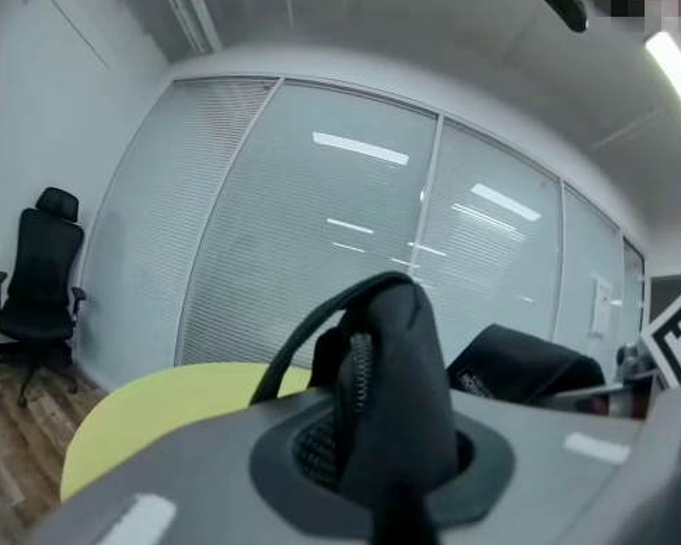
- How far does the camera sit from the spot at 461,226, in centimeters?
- Around 107 centimeters.
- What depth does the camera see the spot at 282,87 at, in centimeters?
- Around 120 centimeters.
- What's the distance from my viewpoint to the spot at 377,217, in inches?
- Around 42 inches.
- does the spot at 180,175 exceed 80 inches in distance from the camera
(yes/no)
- No.
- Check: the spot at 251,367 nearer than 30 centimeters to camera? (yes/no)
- No.
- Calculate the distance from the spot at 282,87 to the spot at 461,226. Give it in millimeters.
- Around 1522 millimeters.
